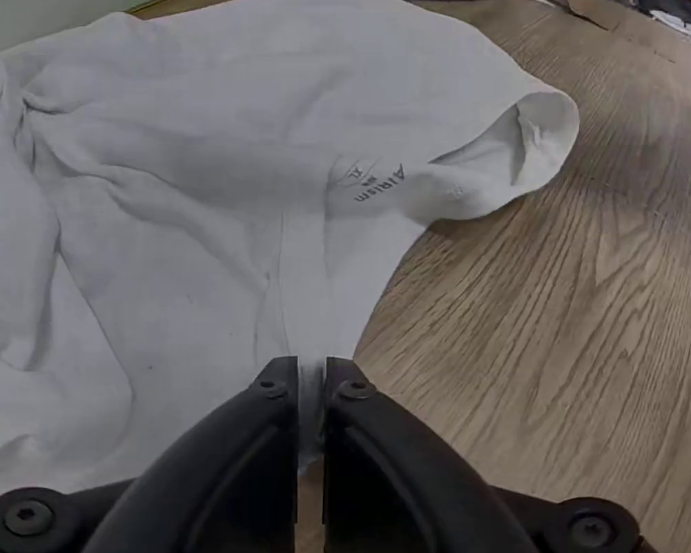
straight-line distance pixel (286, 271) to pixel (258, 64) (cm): 12.7
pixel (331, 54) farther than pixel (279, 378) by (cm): 11.6
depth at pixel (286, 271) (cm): 14.0
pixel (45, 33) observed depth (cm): 29.0
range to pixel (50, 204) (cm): 13.8
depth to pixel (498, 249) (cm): 15.9
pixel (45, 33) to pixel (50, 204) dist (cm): 34.5
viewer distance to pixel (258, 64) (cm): 19.0
